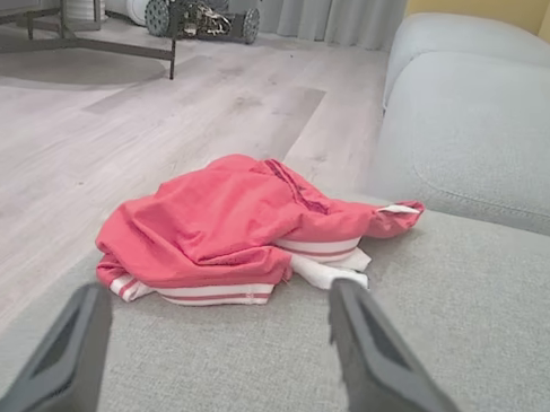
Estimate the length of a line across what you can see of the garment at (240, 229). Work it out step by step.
Physical size ~ 24.8 cm
Opposite edges: (101, 229), (408, 229)
Apparent size = 408 - 101 = 307 px
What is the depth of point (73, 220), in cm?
122.2
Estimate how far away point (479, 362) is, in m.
0.334
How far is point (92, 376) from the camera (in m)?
0.090
